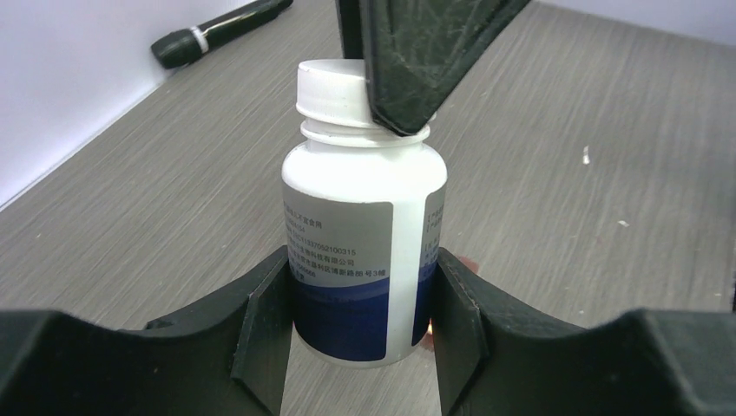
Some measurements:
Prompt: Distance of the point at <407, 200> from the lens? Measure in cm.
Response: 9.4 cm.

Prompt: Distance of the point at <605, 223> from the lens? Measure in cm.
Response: 37.6 cm.

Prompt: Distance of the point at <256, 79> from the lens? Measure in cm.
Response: 53.3 cm.

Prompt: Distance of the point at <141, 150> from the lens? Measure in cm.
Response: 47.2 cm.

